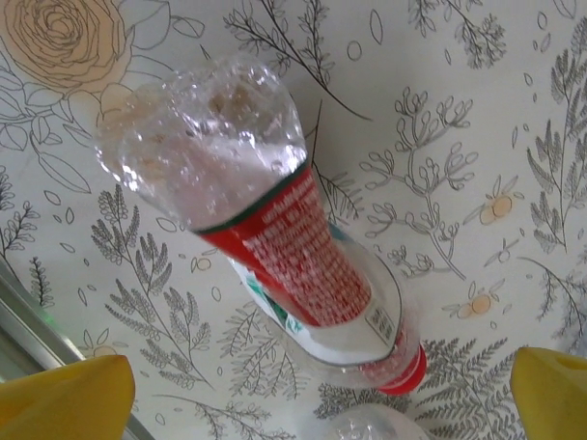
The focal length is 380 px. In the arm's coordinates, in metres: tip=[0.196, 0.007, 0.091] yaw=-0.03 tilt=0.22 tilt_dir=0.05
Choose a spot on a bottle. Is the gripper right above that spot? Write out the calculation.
Bottle: pixel (237, 198)
Where the gripper would land: (311, 345)
Error right in the image ≈ -0.016 m
Error up in the image ≈ 0.047 m
Image right, in the arm's axes = (cos(yaw), sin(yaw)) = (cos(-0.03), sin(-0.03)) = (1.000, -0.030)
Image up, in the arm's axes = (-sin(yaw), cos(yaw)) = (0.030, 1.000)
Move = error right × image right + error up × image up = -0.016 × (1.000, -0.030) + 0.047 × (0.030, 1.000) = (-0.015, 0.047) m
Goal = tip + move = (0.196, 0.007) + (-0.015, 0.047) = (0.181, 0.054) m
Distance to move = √((-0.015)² + 0.047²) = 0.049 m
Lined up (within 0.02 m)? 0.049 ≥ 0.02, so no
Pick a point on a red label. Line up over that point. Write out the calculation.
Red label: pixel (280, 238)
Where the gripper would land: (311, 345)
Error right in the image ≈ -0.008 m
Error up in the image ≈ 0.039 m
Image right, in the arm's axes = (cos(yaw), sin(yaw)) = (cos(-0.03), sin(-0.03)) = (1.000, -0.030)
Image up, in the arm's axes = (-sin(yaw), cos(yaw)) = (0.030, 1.000)
Move = error right × image right + error up × image up = -0.008 × (1.000, -0.030) + 0.039 × (0.030, 1.000) = (-0.007, 0.039) m
Goal = tip + move = (0.196, 0.007) + (-0.007, 0.039) = (0.189, 0.046) m
Distance to move = √((-0.007)² + 0.039²) = 0.040 m
Lined up before the move (within 0.02 m)? 0.040 ≥ 0.02, so no
